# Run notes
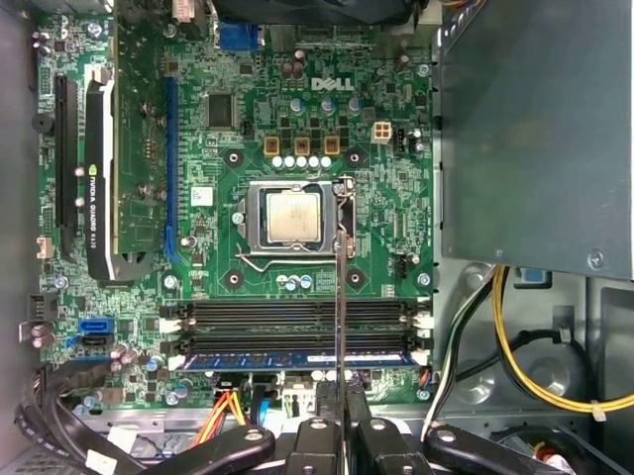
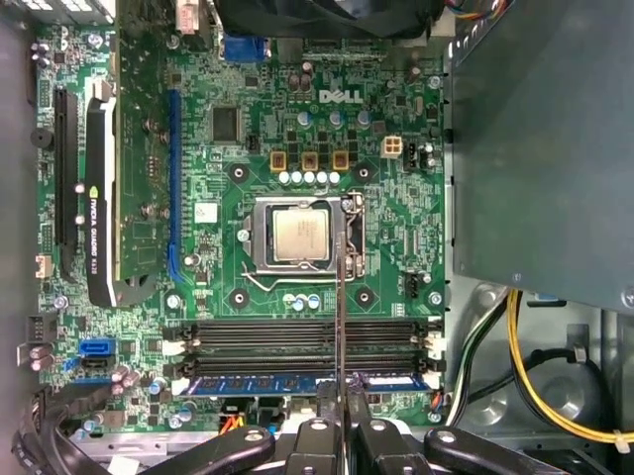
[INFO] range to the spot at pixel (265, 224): 23.1cm.
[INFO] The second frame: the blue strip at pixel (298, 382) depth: 21.9cm.
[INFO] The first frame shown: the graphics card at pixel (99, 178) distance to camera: 17.0cm.
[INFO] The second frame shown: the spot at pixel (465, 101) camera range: 22.9cm.
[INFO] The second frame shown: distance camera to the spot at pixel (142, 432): 23.4cm.
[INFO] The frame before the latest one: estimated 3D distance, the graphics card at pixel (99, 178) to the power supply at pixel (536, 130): 18.2cm.
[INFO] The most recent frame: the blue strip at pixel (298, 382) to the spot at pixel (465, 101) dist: 18.9cm.
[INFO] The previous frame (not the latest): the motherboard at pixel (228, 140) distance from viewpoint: 24.2cm.
